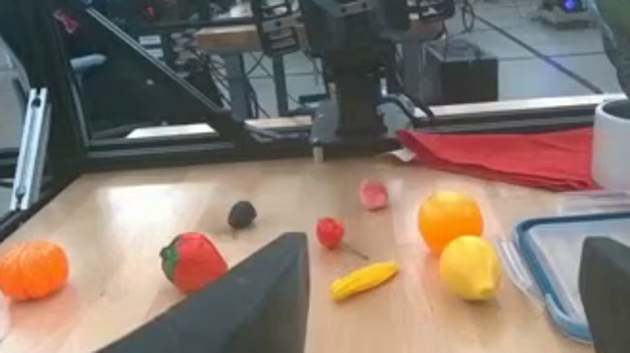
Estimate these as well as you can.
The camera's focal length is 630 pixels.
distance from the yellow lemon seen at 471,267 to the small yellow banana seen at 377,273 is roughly 0.08 m
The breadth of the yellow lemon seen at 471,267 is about 0.04 m.
